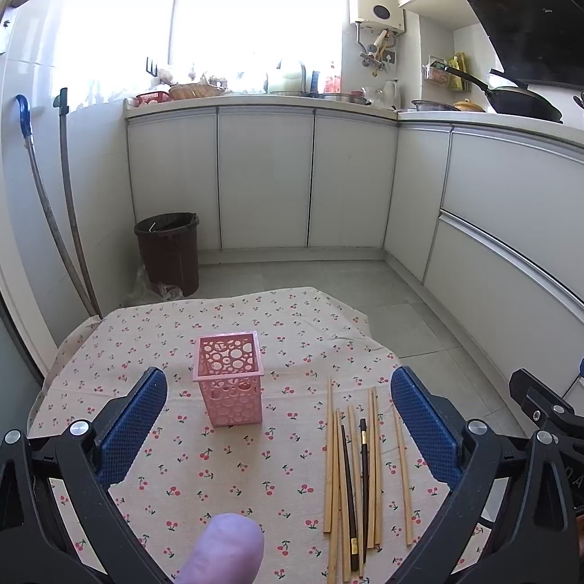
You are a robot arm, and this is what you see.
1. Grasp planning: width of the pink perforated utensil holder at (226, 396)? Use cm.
The real width of the pink perforated utensil holder at (226, 396) is roughly 6.9cm.
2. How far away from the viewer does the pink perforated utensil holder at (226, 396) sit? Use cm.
The distance between the lens and the pink perforated utensil holder at (226, 396) is 29.6cm.
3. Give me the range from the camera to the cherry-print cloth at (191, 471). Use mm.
The cherry-print cloth at (191, 471) sits 266mm from the camera.
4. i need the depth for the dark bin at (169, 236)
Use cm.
The estimated depth of the dark bin at (169, 236) from the camera is 89.5cm.
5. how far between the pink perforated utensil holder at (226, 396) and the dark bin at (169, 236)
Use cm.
The straight-line distance between the pink perforated utensil holder at (226, 396) and the dark bin at (169, 236) is 75.1cm.
